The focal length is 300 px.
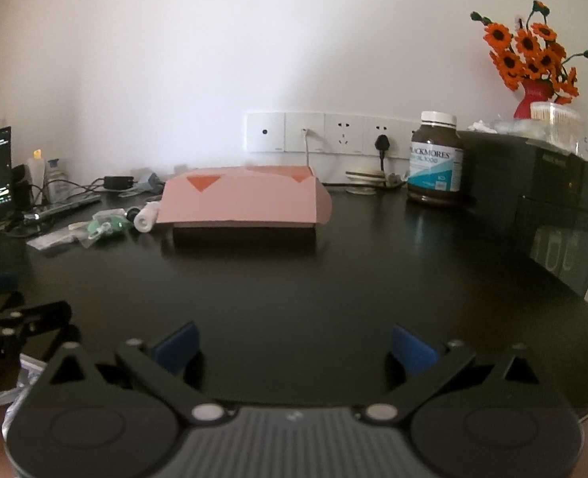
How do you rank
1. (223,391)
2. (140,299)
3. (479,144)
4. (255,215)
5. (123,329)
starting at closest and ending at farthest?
(223,391)
(123,329)
(140,299)
(255,215)
(479,144)

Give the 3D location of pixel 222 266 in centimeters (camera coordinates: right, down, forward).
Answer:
(-6.0, 2.3, 24.1)

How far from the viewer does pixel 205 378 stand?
0.415 feet

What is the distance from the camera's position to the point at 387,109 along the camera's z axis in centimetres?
58.6

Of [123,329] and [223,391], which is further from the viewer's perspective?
[123,329]

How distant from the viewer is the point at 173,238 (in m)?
0.300

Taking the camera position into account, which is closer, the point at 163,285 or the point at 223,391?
the point at 223,391

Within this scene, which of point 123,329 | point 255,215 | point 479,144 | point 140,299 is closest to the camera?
point 123,329

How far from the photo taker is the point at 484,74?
1.746 ft

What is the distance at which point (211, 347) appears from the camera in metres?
0.150

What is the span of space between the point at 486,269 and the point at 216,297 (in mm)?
250

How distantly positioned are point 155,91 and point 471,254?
71.0cm

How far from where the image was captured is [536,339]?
143 mm

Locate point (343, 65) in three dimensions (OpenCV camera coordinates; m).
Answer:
(0.107, -0.382, 0.559)

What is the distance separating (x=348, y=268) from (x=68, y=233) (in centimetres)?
33.8

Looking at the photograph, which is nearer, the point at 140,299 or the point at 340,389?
the point at 340,389

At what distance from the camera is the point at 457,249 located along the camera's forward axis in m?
0.292

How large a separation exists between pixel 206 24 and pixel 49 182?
0.575m

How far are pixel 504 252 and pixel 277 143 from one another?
0.490 metres

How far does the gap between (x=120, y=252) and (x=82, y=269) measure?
0.045 m

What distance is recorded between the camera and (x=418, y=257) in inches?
10.61

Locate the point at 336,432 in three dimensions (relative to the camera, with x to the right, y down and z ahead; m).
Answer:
(0.008, 0.037, 0.047)

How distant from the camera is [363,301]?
0.198 meters
